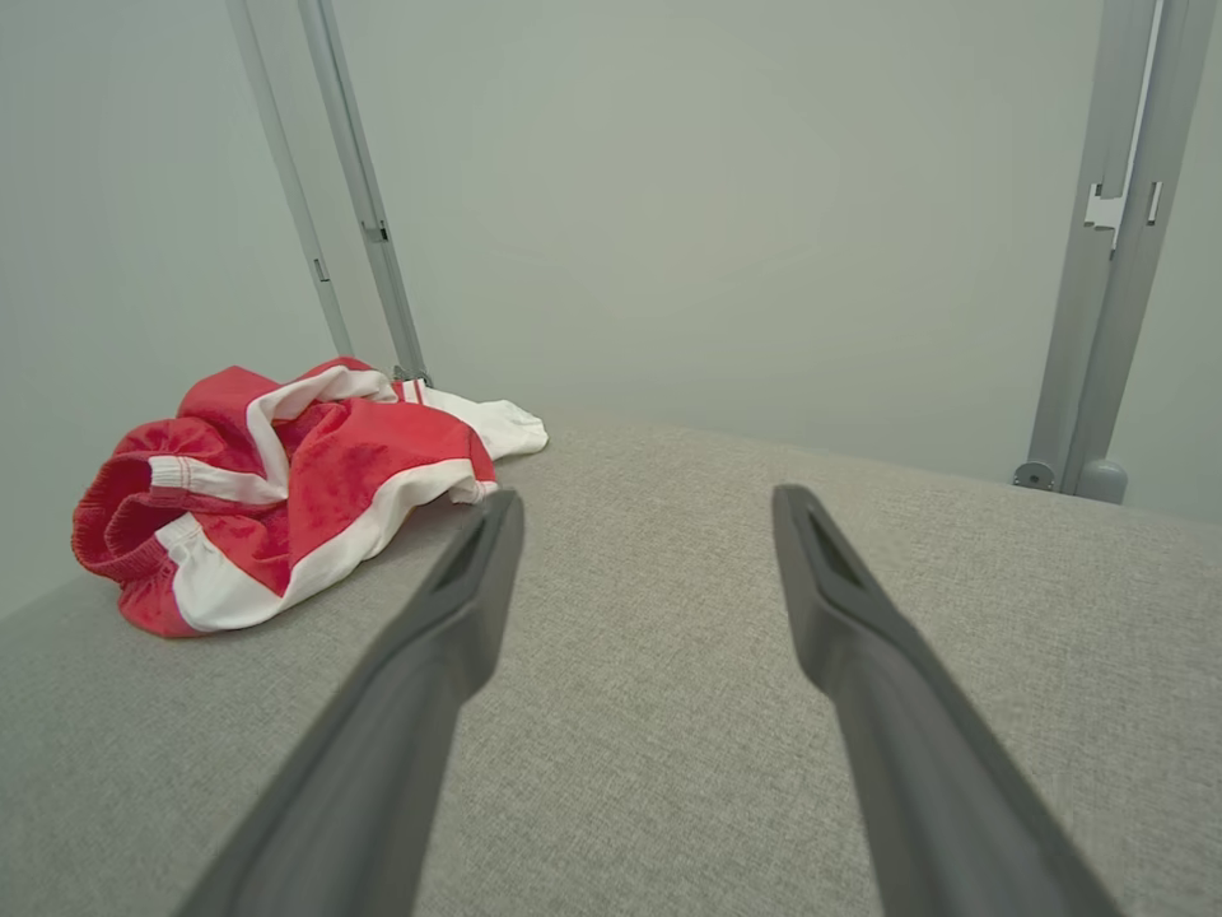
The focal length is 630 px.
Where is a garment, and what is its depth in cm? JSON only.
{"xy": [253, 492], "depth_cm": 37.6}
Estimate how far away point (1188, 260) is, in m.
0.518
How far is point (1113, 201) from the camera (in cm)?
52.9
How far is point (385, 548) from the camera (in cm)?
38.0
